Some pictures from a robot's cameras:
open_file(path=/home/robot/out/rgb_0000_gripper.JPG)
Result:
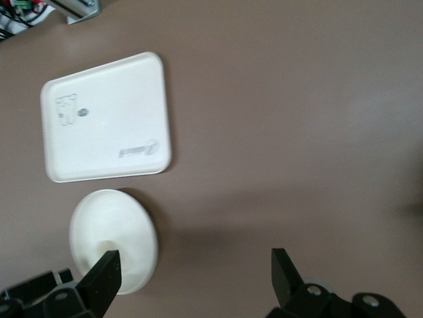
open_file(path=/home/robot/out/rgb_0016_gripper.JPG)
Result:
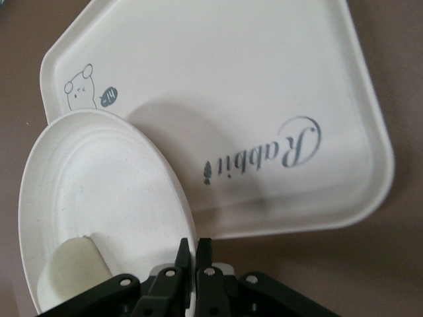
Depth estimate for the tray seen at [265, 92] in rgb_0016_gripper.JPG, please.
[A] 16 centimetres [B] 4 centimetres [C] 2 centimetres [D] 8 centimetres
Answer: A
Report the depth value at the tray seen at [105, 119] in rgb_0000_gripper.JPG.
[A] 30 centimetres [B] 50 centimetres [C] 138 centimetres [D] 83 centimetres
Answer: B
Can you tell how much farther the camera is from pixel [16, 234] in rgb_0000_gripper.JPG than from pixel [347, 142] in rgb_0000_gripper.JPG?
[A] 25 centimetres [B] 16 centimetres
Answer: A
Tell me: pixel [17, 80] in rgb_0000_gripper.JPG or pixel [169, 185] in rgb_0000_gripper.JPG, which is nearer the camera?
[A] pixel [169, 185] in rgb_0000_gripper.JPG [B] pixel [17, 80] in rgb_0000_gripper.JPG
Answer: A
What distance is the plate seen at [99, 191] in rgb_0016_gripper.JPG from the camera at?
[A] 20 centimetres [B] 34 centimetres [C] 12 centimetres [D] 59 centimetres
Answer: A
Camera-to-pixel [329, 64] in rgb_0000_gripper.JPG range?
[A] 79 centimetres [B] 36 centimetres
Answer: B
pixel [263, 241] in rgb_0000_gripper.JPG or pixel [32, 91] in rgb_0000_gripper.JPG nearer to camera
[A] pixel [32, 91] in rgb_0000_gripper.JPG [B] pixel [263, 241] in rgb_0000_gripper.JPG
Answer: B
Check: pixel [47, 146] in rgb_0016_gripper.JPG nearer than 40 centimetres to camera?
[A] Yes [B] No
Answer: A
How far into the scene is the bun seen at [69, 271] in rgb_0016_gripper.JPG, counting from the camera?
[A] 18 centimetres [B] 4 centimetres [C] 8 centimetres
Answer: A
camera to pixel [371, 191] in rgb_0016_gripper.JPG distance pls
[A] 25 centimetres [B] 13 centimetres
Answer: B
